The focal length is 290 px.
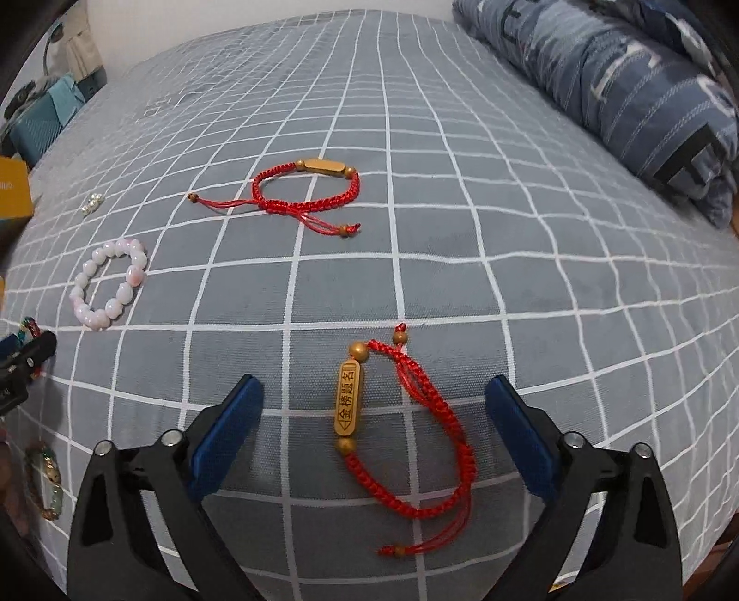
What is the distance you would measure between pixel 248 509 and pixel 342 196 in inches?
6.38

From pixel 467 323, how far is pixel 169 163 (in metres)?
0.284

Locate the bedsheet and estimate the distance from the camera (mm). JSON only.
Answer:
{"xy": [415, 138], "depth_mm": 209}

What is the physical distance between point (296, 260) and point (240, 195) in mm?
73

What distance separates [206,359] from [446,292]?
114 millimetres

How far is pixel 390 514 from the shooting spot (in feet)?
0.277

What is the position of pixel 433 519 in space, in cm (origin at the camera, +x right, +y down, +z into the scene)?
(2.1, 8.3, 8.4)

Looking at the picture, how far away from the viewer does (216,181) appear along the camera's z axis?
0.170 metres

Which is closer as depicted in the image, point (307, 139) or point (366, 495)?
point (366, 495)

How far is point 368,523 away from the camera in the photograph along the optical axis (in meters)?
0.082

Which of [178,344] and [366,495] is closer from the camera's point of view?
[366,495]

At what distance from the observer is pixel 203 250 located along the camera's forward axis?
0.137 metres

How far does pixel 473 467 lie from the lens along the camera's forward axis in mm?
92

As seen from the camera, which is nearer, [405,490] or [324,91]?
[405,490]

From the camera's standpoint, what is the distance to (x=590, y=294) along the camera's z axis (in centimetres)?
13.3

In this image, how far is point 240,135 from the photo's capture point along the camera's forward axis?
212 millimetres

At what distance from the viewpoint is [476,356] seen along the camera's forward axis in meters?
0.117

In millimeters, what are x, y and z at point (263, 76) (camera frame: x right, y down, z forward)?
(-190, -378, 339)
